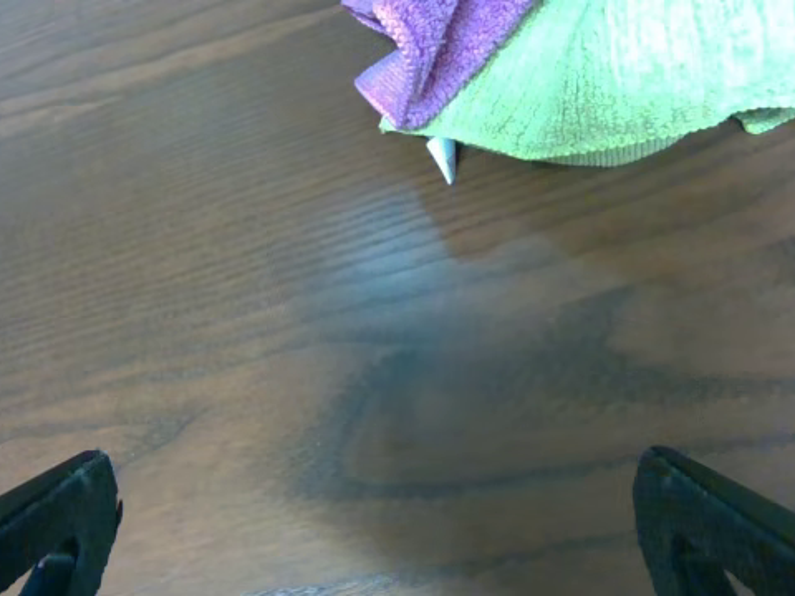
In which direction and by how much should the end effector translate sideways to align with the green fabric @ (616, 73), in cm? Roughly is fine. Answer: 7 centimeters right
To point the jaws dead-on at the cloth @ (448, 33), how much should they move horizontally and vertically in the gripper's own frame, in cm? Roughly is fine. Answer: 3 centimeters right and 8 centimeters up
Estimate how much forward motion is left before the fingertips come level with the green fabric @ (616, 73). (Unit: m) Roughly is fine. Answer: 0.10 meters
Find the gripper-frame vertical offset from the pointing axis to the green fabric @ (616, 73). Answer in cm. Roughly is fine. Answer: 7 centimeters up
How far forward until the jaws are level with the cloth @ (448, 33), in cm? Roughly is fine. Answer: 12 centimeters
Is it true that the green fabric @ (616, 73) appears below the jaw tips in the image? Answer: no
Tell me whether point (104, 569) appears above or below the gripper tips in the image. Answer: below
